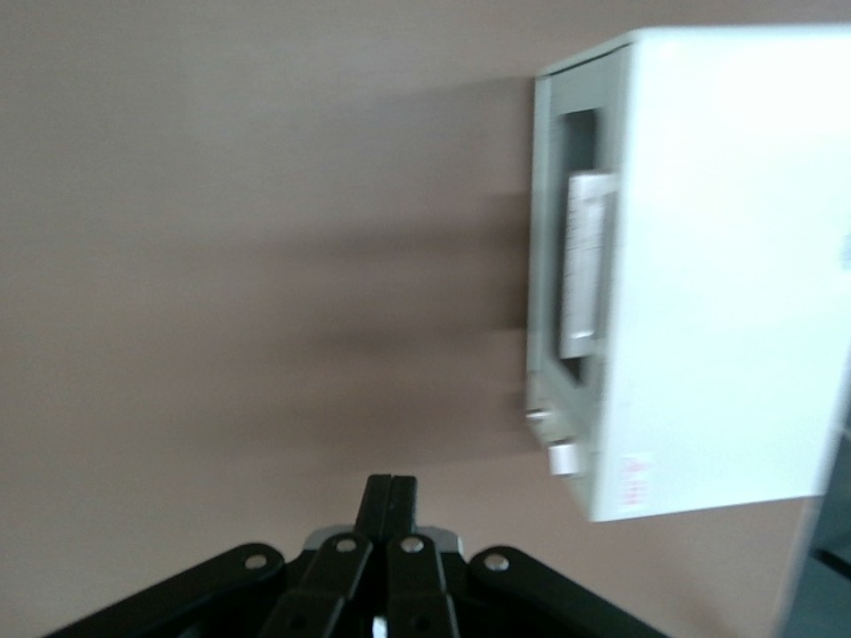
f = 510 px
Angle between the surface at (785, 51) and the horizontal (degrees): 1°
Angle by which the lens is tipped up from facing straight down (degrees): 20°
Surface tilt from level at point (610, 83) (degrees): 87°
